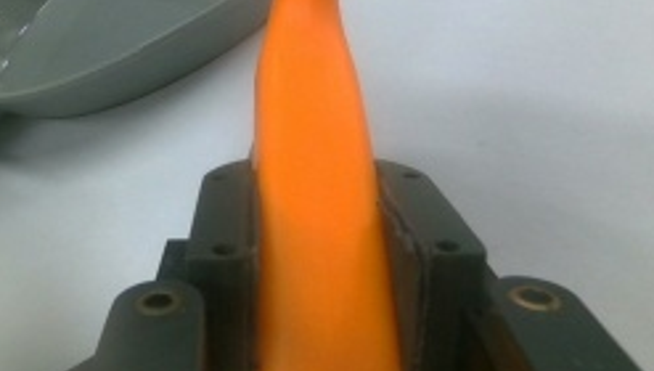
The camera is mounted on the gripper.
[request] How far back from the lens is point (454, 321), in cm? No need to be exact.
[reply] About 8 centimetres
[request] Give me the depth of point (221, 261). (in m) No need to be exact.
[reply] About 0.07 metres
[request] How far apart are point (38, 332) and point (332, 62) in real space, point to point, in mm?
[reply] About 138 millimetres
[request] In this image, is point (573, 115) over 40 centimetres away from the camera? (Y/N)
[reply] N
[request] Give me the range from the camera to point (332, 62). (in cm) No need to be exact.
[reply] About 10 centimetres
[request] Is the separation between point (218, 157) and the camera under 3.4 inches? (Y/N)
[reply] N
